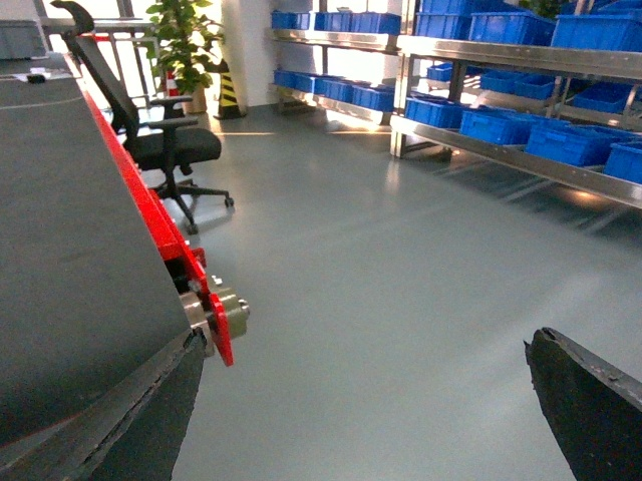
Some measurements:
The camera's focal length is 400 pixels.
The distance from the camera to the office chair at (166, 140) comes out to 2.02 m.
The spot at (440, 22) lies at roughly 2.59 m from the camera.
The actual distance between the spot at (162, 432) and the office chair at (166, 140) is close to 2.17 m.
The distance from the camera to the spot at (466, 125) minus the distance to the spot at (162, 432) comes out to 2.51 m.
The spot at (400, 36) is at a depth of 2.84 m.
By my estimate, the spot at (616, 169) is 2.02 m from the camera.
